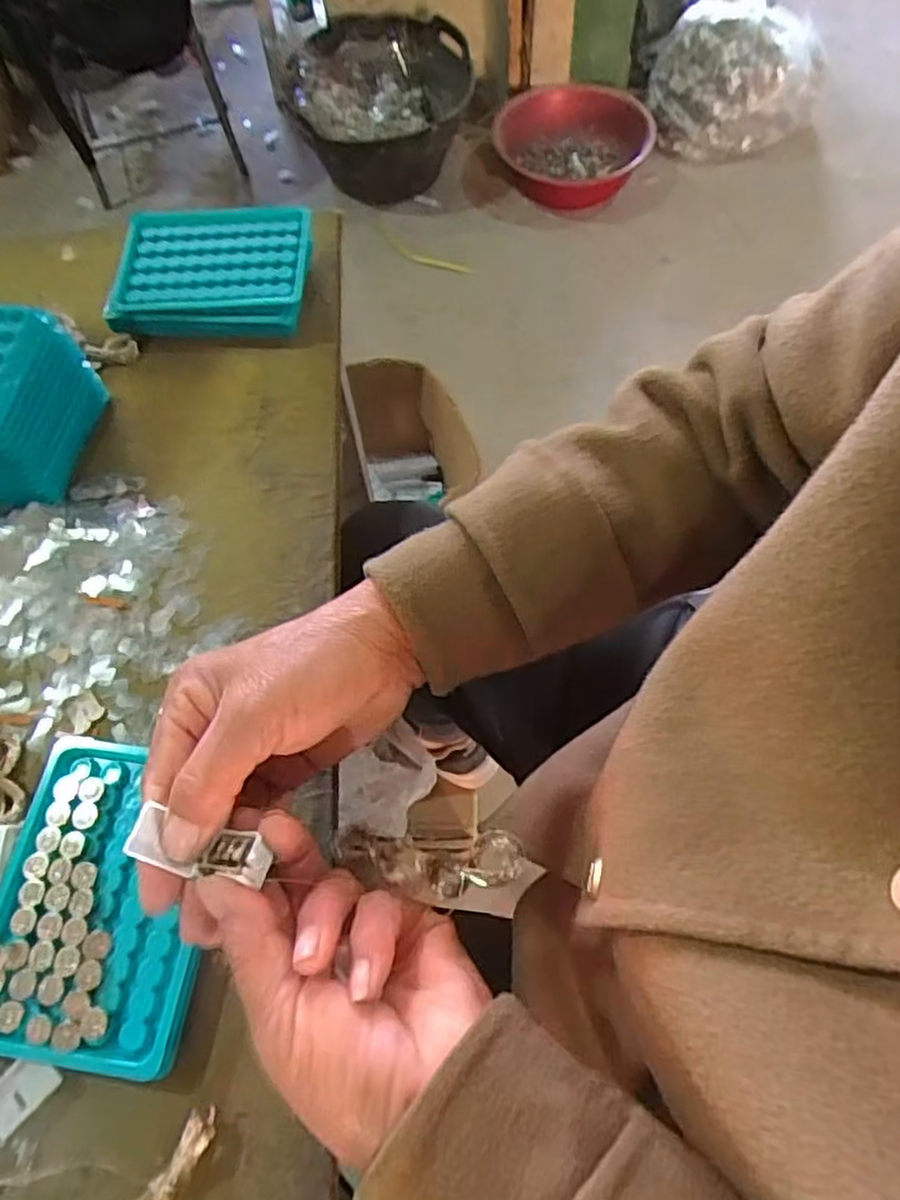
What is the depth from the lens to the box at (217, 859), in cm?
25.5
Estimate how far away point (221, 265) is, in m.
0.477
